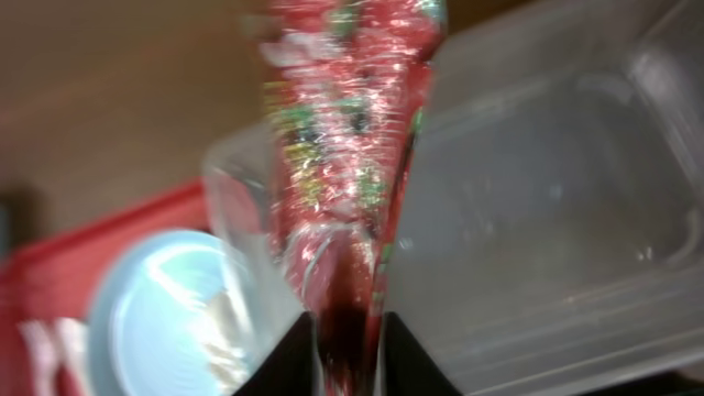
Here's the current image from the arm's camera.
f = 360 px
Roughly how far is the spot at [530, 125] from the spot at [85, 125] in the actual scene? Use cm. approx. 43.9 centimeters
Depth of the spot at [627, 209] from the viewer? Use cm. approx. 25.6 centimeters
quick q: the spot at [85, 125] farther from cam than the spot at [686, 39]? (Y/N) Y
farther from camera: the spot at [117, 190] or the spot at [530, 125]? the spot at [117, 190]
